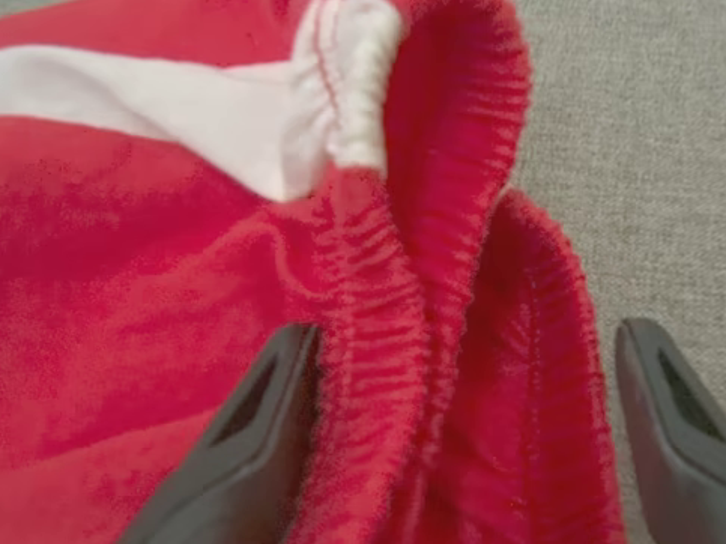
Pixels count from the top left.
From the camera, how far is point (5, 305) in cm?

12.4

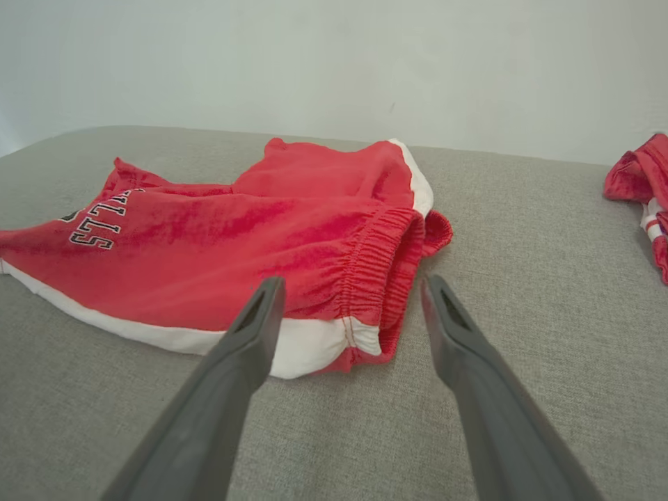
From the camera, how far is point (348, 70) in cm?

59.9

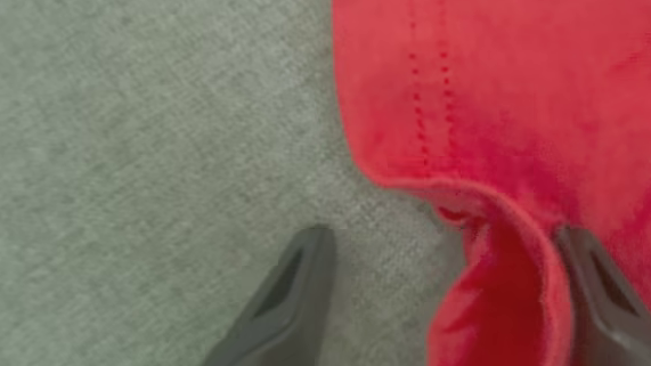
From the camera, how far is point (307, 26) in cm?

11.3

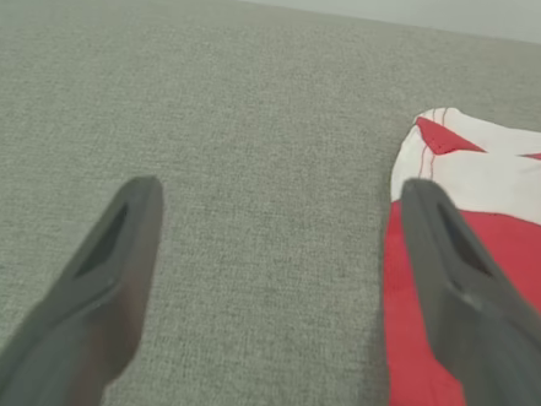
From the camera, how far is point (362, 384) in cm?

20.1

